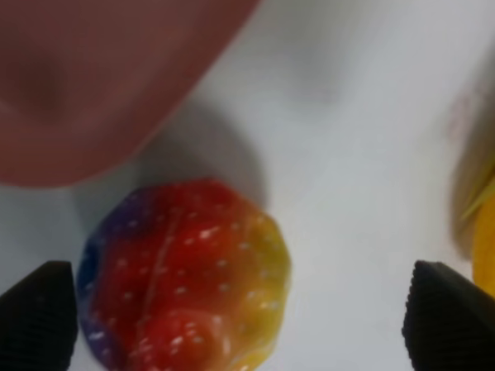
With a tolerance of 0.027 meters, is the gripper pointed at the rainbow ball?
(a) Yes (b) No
a
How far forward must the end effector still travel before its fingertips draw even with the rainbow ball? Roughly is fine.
0.01 meters
